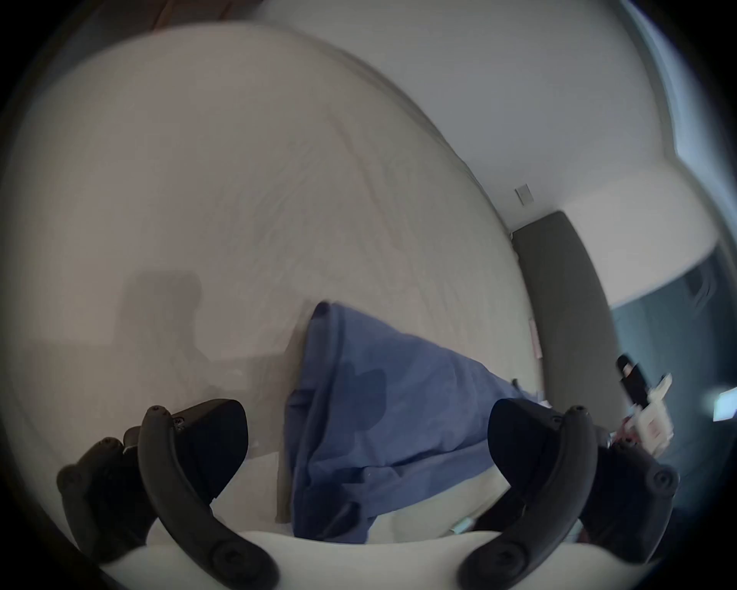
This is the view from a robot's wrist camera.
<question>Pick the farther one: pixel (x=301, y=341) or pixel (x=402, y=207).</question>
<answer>pixel (x=402, y=207)</answer>
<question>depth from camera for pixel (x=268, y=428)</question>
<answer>100 millimeters</answer>
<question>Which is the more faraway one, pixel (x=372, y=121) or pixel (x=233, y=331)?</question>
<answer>pixel (x=372, y=121)</answer>
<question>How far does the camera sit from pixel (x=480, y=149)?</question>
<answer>1000 millimeters</answer>
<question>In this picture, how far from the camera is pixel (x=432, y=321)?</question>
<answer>249 millimeters</answer>
